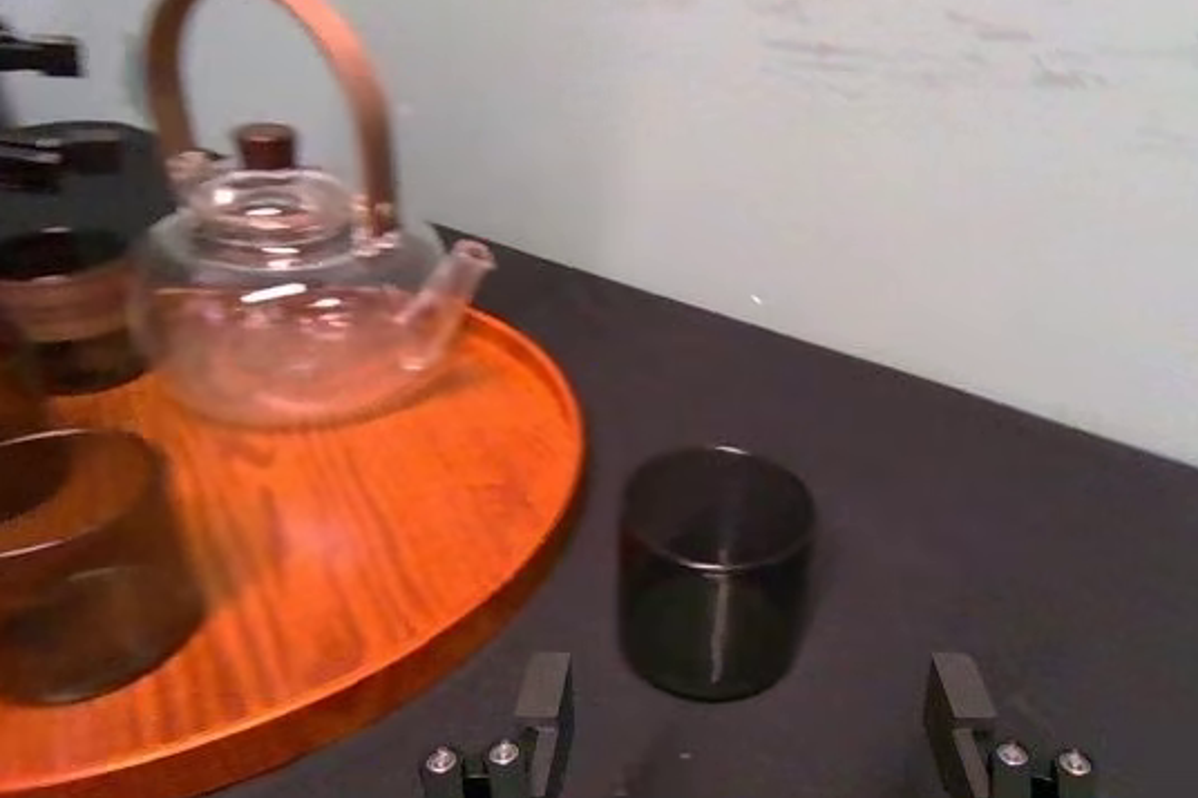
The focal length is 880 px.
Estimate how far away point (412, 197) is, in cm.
66.4
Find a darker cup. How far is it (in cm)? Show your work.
Pixel: (718, 524)
Endpoints: (717, 448), (717, 698)
Size in the image = 698 - 448 = 250 px
Real size ≈ 8.5 cm
Distance from the camera = focal length · real size / size in the image = 880 · 8.5 / 250 = 29.9 cm
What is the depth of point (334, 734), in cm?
26.2
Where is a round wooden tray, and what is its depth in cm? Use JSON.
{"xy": [365, 548], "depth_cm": 33.2}
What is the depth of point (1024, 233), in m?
0.440
